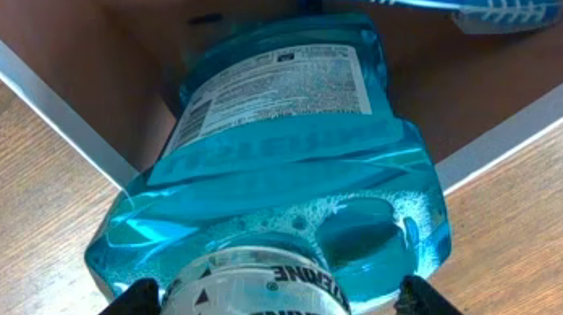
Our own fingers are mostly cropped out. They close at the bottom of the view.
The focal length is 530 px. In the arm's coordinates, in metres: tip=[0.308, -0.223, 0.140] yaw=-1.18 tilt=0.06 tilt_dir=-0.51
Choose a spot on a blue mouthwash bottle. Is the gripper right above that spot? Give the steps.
Blue mouthwash bottle: pixel (292, 173)
Going straight down, the gripper lands at: (266, 59)
Offset right in the image ≈ 0.003 m
Offset up in the image ≈ 0.014 m (as if seen from straight overhead; perspective puts the point's pixel below the landing spot)
Image right, in the arm's axes = (cos(yaw), sin(yaw)) = (cos(-1.18), sin(-1.18)) = (0.381, -0.925)
Image up, in the arm's axes = (-sin(yaw), cos(yaw)) = (0.925, 0.381)
Move = offset right · image right + offset up · image up = 0.003 · (0.381, -0.925) + 0.014 · (0.925, 0.381) = (0.014, 0.003) m
New position = tip + move = (0.308, -0.223) + (0.014, 0.003) = (0.322, -0.220) m
Length of the move = √(0.014² + 0.003²) = 0.014 m
Lined up (within 0.02 m)? 0.014 < 0.02, so yes
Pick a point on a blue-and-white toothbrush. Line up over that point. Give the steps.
Blue-and-white toothbrush: pixel (507, 2)
Going straight down, the gripper lands at: (266, 59)
Offset right in the image ≈ 0.081 m
Offset up in the image ≈ 0.035 m
Image right, in the arm's axes = (cos(yaw), sin(yaw)) = (cos(-1.18), sin(-1.18)) = (0.381, -0.925)
Image up, in the arm's axes = (-sin(yaw), cos(yaw)) = (0.925, 0.381)
Move = offset right · image right + offset up · image up = 0.081 · (0.381, -0.925) + 0.035 · (0.925, 0.381) = (0.063, -0.062) m
New position = tip + move = (0.308, -0.223) + (0.063, -0.062) = (0.371, -0.285) m
Length of the move = √(0.063² + (-0.062)²) = 0.088 m
Lined up already (within 0.02 m)? 0.088 ≥ 0.02, so no
